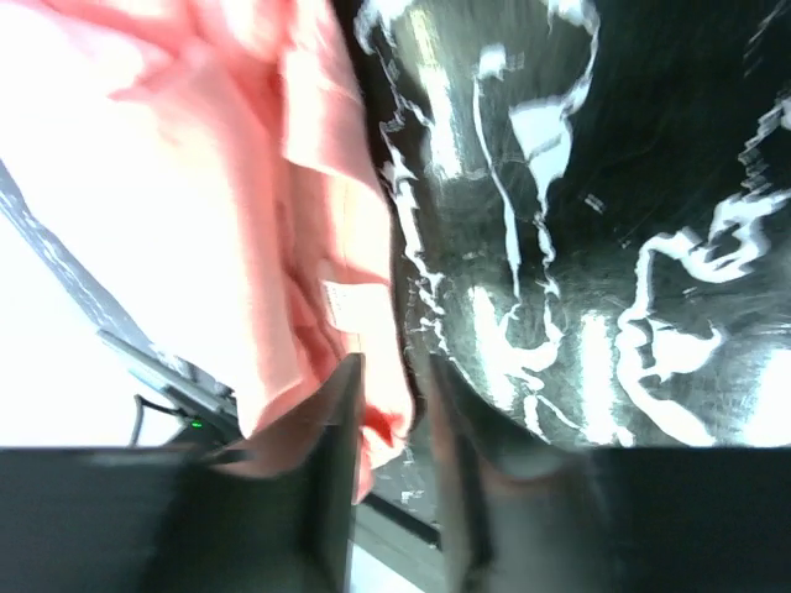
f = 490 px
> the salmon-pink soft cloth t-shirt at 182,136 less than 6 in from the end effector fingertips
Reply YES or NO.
YES
